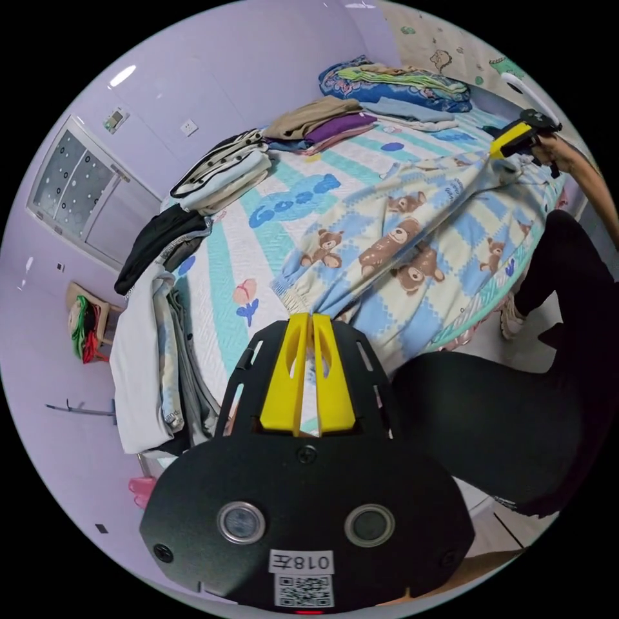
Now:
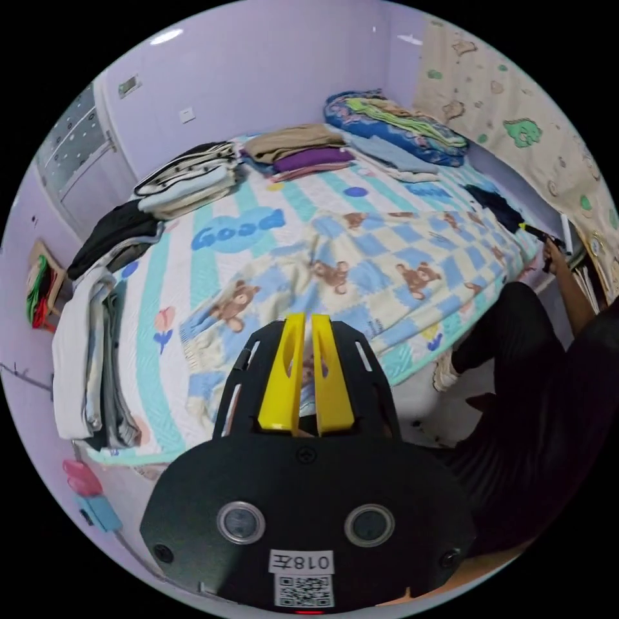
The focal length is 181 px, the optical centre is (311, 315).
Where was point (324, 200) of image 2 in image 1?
[366, 158]
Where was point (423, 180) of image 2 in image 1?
[445, 127]
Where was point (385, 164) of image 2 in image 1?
[406, 119]
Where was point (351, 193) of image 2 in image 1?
[389, 148]
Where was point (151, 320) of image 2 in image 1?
[228, 298]
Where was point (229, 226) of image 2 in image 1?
[284, 199]
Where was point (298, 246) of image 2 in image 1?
[368, 194]
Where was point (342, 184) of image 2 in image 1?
[376, 143]
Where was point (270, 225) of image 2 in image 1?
[326, 188]
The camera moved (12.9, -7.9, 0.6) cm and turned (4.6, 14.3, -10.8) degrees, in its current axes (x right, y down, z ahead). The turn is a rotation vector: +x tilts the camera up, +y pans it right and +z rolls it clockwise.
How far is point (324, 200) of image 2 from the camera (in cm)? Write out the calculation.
Match in image 1: (366, 158)
Lens distortion: too large to triangulate
Depth: about 62.7 cm
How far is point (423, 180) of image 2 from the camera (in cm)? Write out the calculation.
Match in image 1: (445, 127)
Lens distortion: too large to triangulate
Depth: about 73.8 cm
